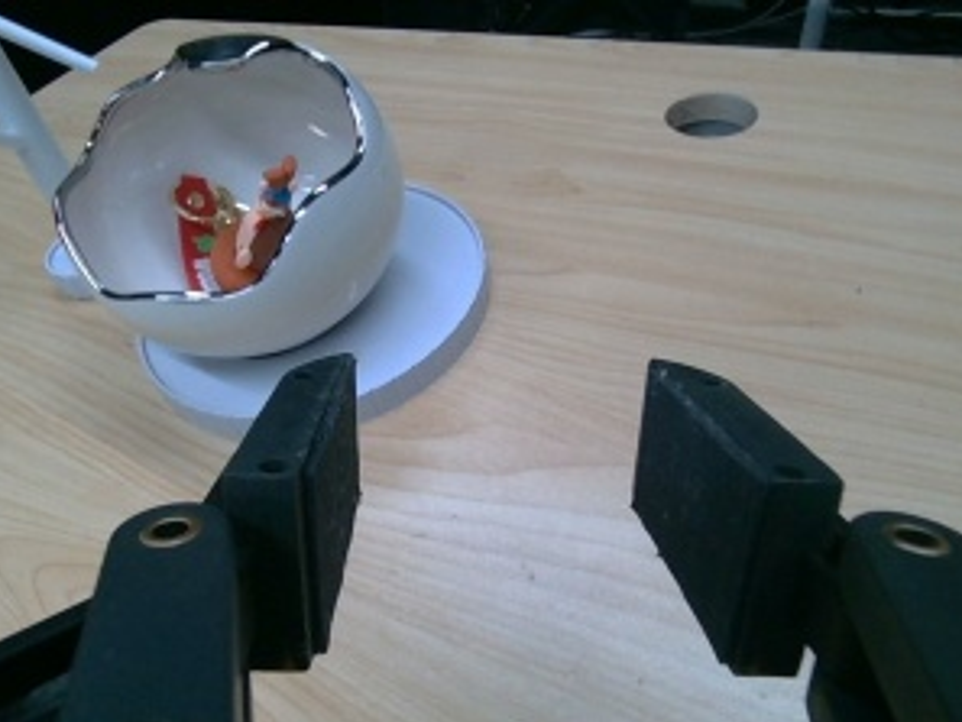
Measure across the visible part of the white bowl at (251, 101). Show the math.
Real size ≈ 13.3 cm
Edge pixels: (150, 77), (327, 329)
Size in pixels = √((327 - 150)² + (329 - 77)²) = 308 px
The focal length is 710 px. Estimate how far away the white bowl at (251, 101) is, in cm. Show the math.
Distance = focal length × real size / size in pixels = 710 × 13.3 / 308 = 30.7 cm
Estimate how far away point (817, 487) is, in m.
0.07
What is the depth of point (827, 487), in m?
0.07
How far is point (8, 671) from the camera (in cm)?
6.4
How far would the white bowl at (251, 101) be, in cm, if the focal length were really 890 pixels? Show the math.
Distance = focal length × real size / size in pixels = 890 × 13.3 / 308 = 38.4 cm
